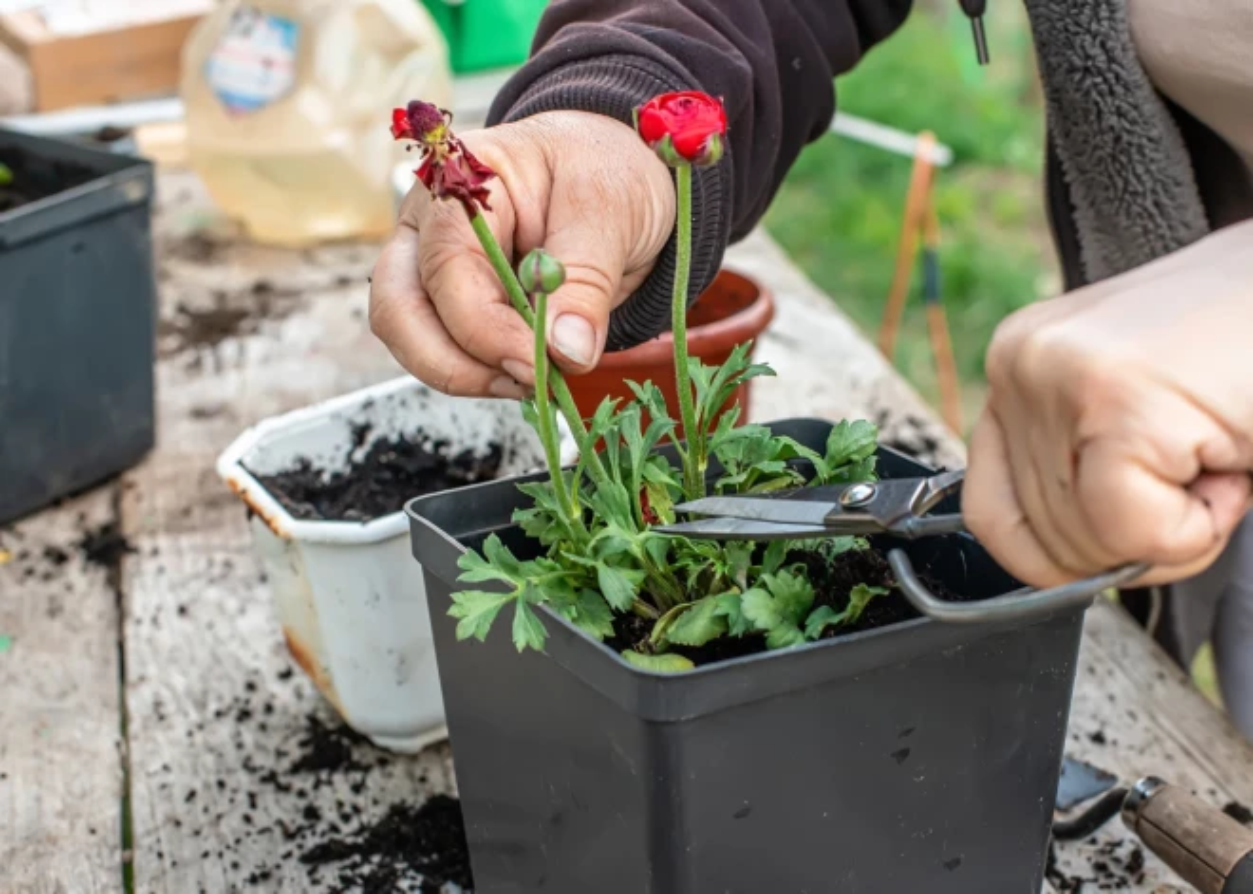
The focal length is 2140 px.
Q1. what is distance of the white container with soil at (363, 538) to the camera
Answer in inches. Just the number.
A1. 31.1

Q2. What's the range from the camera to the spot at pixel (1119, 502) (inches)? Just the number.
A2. 20.6

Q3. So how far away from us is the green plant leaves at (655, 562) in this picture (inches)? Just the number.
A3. 25.0

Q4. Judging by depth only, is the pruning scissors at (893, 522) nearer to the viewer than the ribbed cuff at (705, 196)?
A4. Yes

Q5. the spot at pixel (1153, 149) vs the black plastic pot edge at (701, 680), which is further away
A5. spot at pixel (1153, 149)

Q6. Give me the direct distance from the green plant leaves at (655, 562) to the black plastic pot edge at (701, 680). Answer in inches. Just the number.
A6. 2.7

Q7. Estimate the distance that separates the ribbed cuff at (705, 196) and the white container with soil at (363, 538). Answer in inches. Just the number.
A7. 7.0

